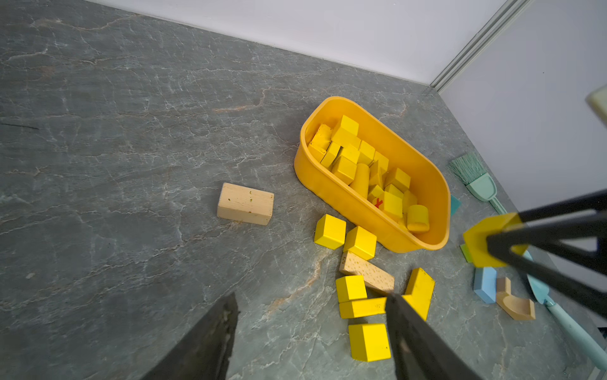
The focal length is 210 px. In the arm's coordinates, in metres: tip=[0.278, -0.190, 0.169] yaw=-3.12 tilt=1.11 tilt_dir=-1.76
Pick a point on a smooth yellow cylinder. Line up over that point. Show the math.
Smooth yellow cylinder: at (359, 184)
Going straight down, the gripper lands at: (246, 327)
Gap right in the image ≈ 0.138 m
Gap up in the image ≈ 0.175 m
Image right, in the arm's axes = (cos(yaw), sin(yaw)) = (cos(-3.12), sin(-3.12)) = (-1.000, -0.022)
Image up, in the arm's axes = (-sin(yaw), cos(yaw)) = (0.022, -1.000)
Move = gap right × image right + gap up × image up = 0.138 × (-1.000, -0.022) + 0.175 × (0.022, -1.000) = (-0.134, -0.178) m
New position = tip + move = (0.278, -0.190) + (-0.134, -0.178) = (0.144, -0.368) m
Length of the move = √((-0.134)² + (-0.178)²) = 0.223 m
Lined up before moving (within 0.02 m)? 0.223 ≥ 0.02, so no
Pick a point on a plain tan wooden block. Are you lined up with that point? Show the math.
Plain tan wooden block: at (245, 205)
Going straight down, the gripper lands at: (246, 327)
Gap right in the image ≈ -0.023 m
Gap up in the image ≈ 0.109 m
Image right, in the arm's axes = (cos(yaw), sin(yaw)) = (cos(-3.12), sin(-3.12)) = (-1.000, -0.022)
Image up, in the arm's axes = (-sin(yaw), cos(yaw)) = (0.022, -1.000)
Move = gap right × image right + gap up × image up = -0.023 × (-1.000, -0.022) + 0.109 × (0.022, -1.000) = (0.025, -0.108) m
New position = tip + move = (0.278, -0.190) + (0.025, -0.108) = (0.303, -0.298) m
Length of the move = √(0.025² + (-0.108)²) = 0.111 m
Lined up (within 0.02 m)? 0.111 ≥ 0.02, so no
